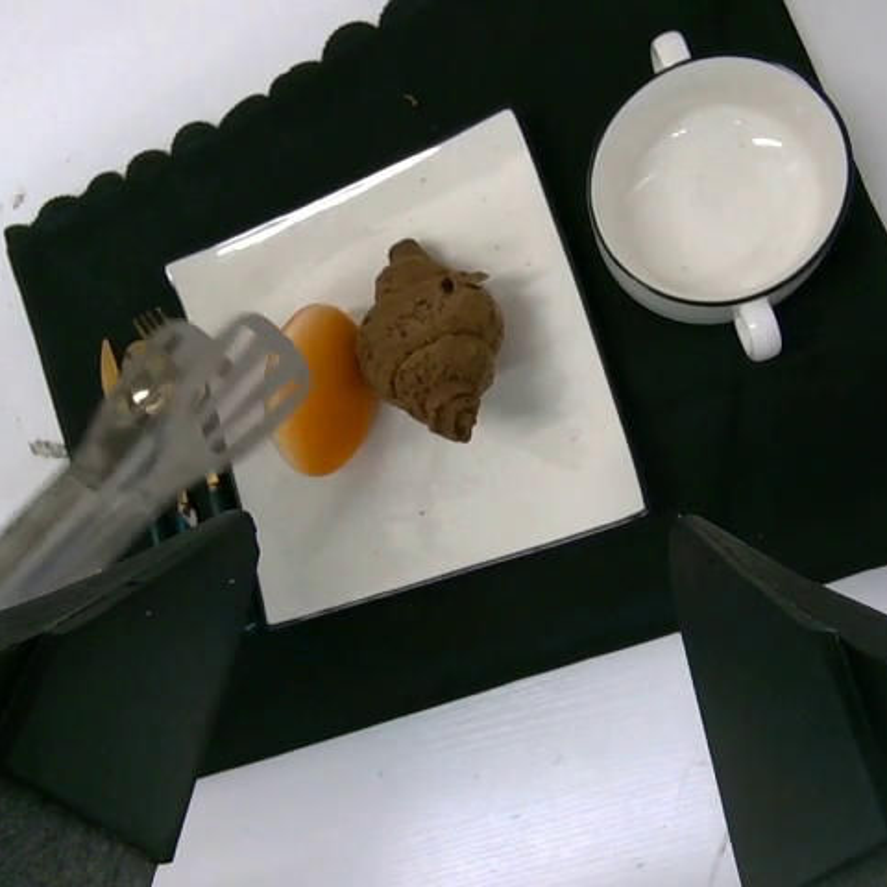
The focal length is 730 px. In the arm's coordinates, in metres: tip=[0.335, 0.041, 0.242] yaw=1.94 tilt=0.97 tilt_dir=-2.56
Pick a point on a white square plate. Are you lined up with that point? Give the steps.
White square plate: at (490, 501)
Spot straight below the gripper: (607, 504)
Gap right in the picture ≈ -0.059 m
Gap up in the picture ≈ 0.000 m
Picture right, in the arm's axes = (cos(yaw), sin(yaw)) = (cos(1.94), sin(1.94)) = (-0.361, 0.933)
Picture up, in the arm's axes = (-sin(yaw), cos(yaw)) = (-0.933, -0.361)
Move = gap right × picture right + gap up × picture up = -0.059 × (-0.361, 0.933) + 0.000 × (-0.933, -0.361) = (0.021, -0.055) m
Target = tip + move = (0.335, 0.041) + (0.021, -0.055) = (0.356, -0.014) m
Distance to move = √(0.021² + (-0.055)²) = 0.059 m
Lined up (within 0.02 m)? 0.059 ≥ 0.02, so no
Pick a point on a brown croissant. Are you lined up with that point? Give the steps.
Brown croissant: at (431, 340)
Spot straight below the gripper: (607, 504)
Gap right in the picture ≈ -0.069 m
Gap up in the picture ≈ 0.072 m
Picture right, in the arm's axes = (cos(yaw), sin(yaw)) = (cos(1.94), sin(1.94)) = (-0.361, 0.933)
Picture up, in the arm's axes = (-sin(yaw), cos(yaw)) = (-0.933, -0.361)
Move = gap right × picture right + gap up × picture up = -0.069 × (-0.361, 0.933) + 0.072 × (-0.933, -0.361) = (-0.042, -0.090) m
Target = tip + move = (0.335, 0.041) + (-0.042, -0.090) = (0.293, -0.049) m
Distance to move = √((-0.042)² + (-0.090)²) = 0.099 m
Lined up (within 0.02 m)? 0.099 ≥ 0.02, so no
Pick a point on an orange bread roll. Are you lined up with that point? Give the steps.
Orange bread roll: at (328, 416)
Spot straight below the gripper: (607, 504)
Gap right in the picture ≈ -0.130 m
Gap up in the picture ≈ 0.042 m
Picture right, in the arm's axes = (cos(yaw), sin(yaw)) = (cos(1.94), sin(1.94)) = (-0.361, 0.933)
Picture up, in the arm's axes = (-sin(yaw), cos(yaw)) = (-0.933, -0.361)
Move = gap right × picture right + gap up × picture up = -0.130 × (-0.361, 0.933) + 0.042 × (-0.933, -0.361) = (0.008, -0.136) m
Target = tip + move = (0.335, 0.041) + (0.008, -0.136) = (0.343, -0.095) m
Distance to move = √(0.008² + (-0.136)²) = 0.136 m
Lined up (within 0.02 m)? 0.136 ≥ 0.02, so no
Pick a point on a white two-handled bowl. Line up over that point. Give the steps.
White two-handled bowl: at (721, 185)
Spot straight below the gripper: (607, 504)
Gap right in the picture ≈ 0.054 m
Gap up in the picture ≈ 0.146 m
Picture right, in the arm's axes = (cos(yaw), sin(yaw)) = (cos(1.94), sin(1.94)) = (-0.361, 0.933)
Picture up, in the arm's axes = (-sin(yaw), cos(yaw)) = (-0.933, -0.361)
Move = gap right × picture right + gap up × picture up = 0.054 × (-0.361, 0.933) + 0.146 × (-0.933, -0.361) = (-0.156, -0.002) m
Target = tip + move = (0.335, 0.041) + (-0.156, -0.002) = (0.179, 0.039) m
Distance to move = √((-0.156)² + (-0.002)²) = 0.156 m
Lined up before moving (within 0.02 m)? 0.156 ≥ 0.02, so no
